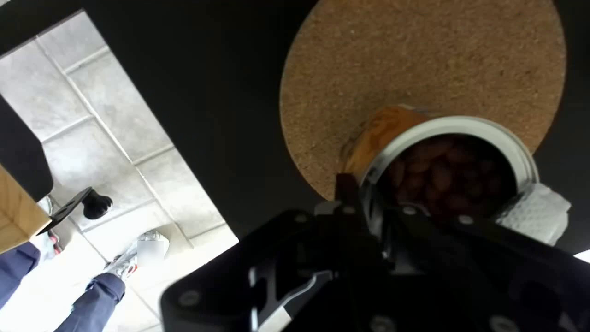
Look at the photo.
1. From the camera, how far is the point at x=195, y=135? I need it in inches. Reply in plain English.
The point at x=195, y=135 appears at a camera distance of 9.2 inches.
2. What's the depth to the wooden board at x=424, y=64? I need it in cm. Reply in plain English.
The wooden board at x=424, y=64 sits 20.7 centimetres from the camera.
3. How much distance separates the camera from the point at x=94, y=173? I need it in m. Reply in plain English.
The estimated depth of the point at x=94, y=173 from the camera is 1.127 metres.
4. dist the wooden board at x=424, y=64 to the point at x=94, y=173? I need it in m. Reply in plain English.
Straight-line distance, the wooden board at x=424, y=64 to the point at x=94, y=173: 1.192 metres.
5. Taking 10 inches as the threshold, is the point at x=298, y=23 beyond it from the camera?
No.
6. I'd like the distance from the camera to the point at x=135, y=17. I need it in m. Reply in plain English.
The z-distance from the camera to the point at x=135, y=17 is 0.203 metres.
